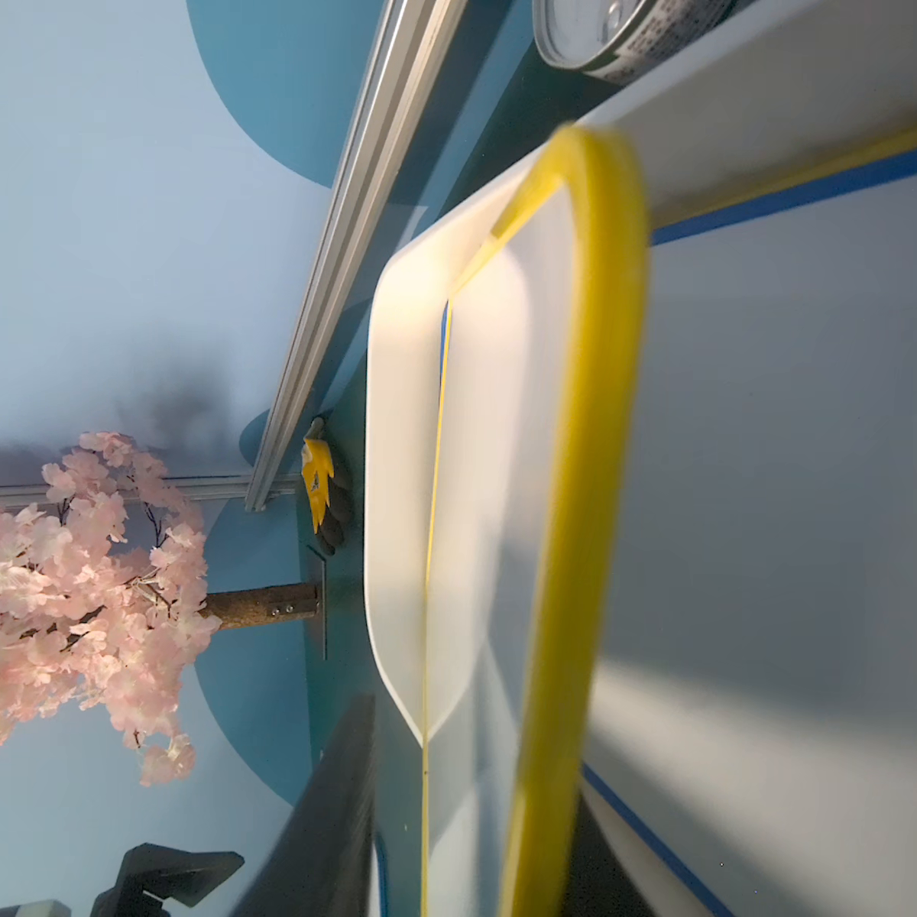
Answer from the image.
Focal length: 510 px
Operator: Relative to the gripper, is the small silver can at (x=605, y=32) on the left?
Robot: no
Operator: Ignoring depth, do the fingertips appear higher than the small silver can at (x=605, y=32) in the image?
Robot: no
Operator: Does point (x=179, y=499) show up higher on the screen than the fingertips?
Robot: yes
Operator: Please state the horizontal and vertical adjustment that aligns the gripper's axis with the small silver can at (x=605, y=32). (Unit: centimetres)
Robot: right by 5.3, up by 12.0
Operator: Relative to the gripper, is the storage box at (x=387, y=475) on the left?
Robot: yes
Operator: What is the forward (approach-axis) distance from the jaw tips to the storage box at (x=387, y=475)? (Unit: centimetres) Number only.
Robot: 23.9
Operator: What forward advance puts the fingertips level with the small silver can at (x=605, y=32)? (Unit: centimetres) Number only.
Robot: 12.8
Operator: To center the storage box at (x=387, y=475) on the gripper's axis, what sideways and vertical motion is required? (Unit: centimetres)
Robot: left by 2.7, down by 9.0
